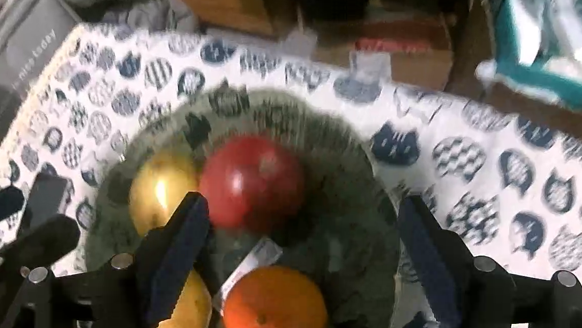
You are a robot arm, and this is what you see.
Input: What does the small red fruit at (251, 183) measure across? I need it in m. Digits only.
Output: 0.07
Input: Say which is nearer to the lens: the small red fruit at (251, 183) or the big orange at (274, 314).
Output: big orange
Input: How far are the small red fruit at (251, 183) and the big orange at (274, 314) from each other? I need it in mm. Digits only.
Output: 81
